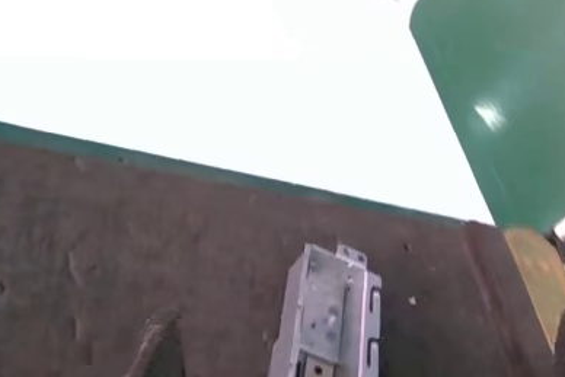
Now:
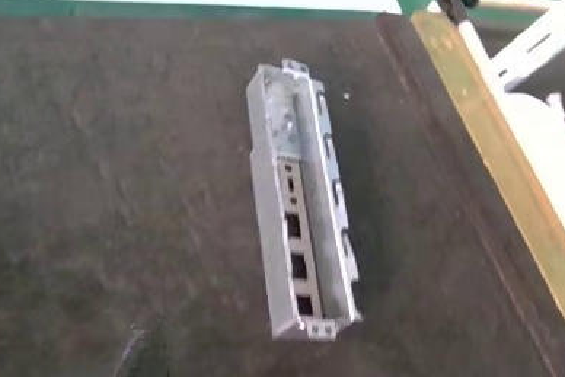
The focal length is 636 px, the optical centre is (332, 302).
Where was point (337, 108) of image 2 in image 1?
[396, 312]
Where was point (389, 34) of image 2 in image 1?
[477, 244]
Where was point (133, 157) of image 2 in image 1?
[122, 320]
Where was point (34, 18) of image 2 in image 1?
[69, 154]
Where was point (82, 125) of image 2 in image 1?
[73, 272]
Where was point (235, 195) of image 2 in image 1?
out of view
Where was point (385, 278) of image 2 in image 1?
out of view
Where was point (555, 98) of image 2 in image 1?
out of view
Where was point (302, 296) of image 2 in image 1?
out of view
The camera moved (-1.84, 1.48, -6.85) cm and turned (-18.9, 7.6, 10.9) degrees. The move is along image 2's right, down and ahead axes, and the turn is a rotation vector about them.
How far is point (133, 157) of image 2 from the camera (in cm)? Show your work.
In image 1: (122, 320)
Lens distortion: small
With the camera's turn undone = (122, 320) rotated by (18.9, -7.6, -10.9) degrees = (0, 153)
Disparity in x = 0 − 133 = -133 px
Pixels from centre = 0 − 332 = -332 px
Depth = (focal length × move right − pixels from centre × move ahead) ÷ disparity = (636 × (-1.84) − (-332) × (-6.85)) ÷ (-133) = (-1170.24 − 2274.2) ÷ (-133) = -3444.44 ÷ (-133) = 25.9 cm
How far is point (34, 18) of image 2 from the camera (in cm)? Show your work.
In image 1: (69, 154)
Lens distortion: small
With the camera's turn undone = (69, 154) rotated by (18.9, -7.6, -10.9) degrees = (-134, -39)
Disparity in x = -134 − 34 = -168 px
Pixels from centre = -134 − 332 = -466 px
Depth = (focal length × move right − pixels from centre × move ahead) ÷ disparity = (636 × (-1.84) − (-466) × (-6.85)) ÷ (-168) = (-1170.24 − 3192.1) ÷ (-168) = -4362.34 ÷ (-168) = 26.0 cm
